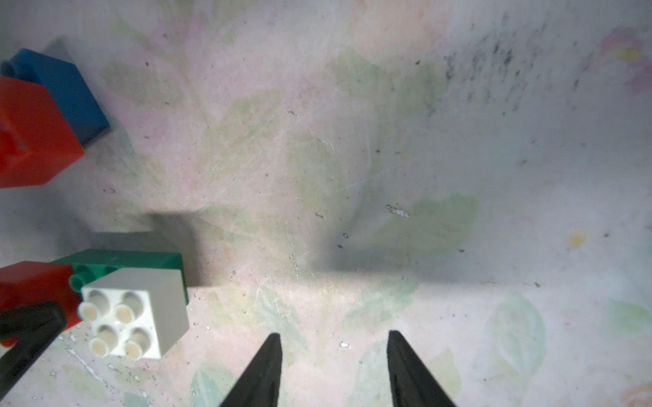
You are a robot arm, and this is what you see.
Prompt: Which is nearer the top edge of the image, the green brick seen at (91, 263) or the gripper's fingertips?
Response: The green brick seen at (91, 263).

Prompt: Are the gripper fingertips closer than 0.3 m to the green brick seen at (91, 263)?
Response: Yes.

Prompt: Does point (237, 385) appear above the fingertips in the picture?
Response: No.

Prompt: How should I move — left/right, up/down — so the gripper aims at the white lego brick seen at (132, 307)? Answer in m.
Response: 0.081 m to the left, 0.012 m up.

